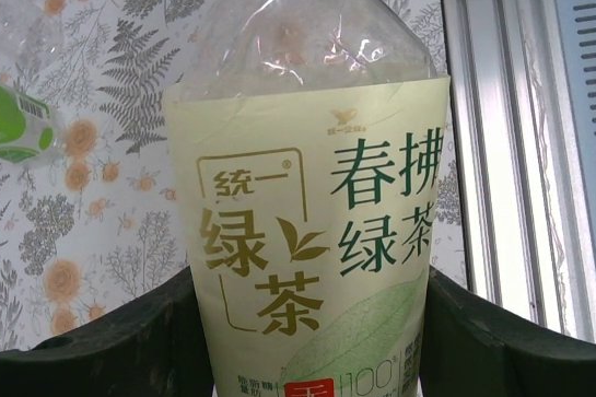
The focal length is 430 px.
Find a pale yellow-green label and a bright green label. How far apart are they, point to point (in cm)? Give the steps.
Pale yellow-green label: pixel (316, 275), depth ≈ 9.0 cm
Bright green label: pixel (4, 127), depth ≈ 37.7 cm
Difference across the image ≈ 28.7 cm
Depth difference = 37.7 - 9.0 = 28.7 cm
Straight-line distance = sqrt(difference across the image^2 + depth difference^2) = sqrt(28.7^2 + 28.7^2) = 40.6 cm
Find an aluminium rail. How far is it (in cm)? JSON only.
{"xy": [513, 143], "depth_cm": 34.8}
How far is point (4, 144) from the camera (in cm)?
39.2
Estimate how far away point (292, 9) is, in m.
0.088
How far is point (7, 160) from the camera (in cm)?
41.9
